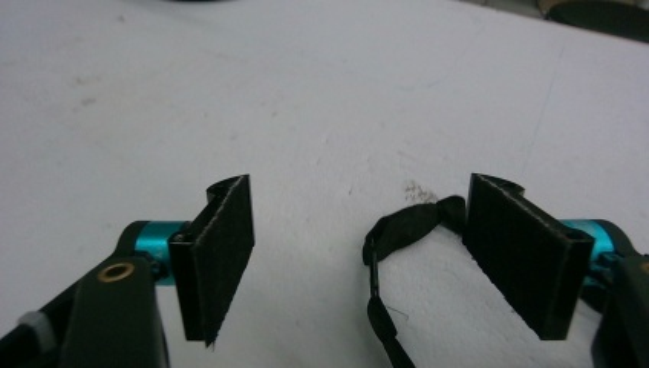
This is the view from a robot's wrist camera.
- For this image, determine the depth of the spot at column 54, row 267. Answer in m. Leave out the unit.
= 0.141
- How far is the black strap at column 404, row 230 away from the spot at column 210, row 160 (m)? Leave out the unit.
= 0.113
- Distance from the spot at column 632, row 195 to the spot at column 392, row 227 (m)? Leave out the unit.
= 0.141
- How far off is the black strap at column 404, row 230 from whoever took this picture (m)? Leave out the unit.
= 0.151
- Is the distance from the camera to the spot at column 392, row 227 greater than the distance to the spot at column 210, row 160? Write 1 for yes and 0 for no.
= 0
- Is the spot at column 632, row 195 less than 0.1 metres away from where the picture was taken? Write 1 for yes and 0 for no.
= 0
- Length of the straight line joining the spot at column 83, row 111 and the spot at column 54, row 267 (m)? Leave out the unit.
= 0.121
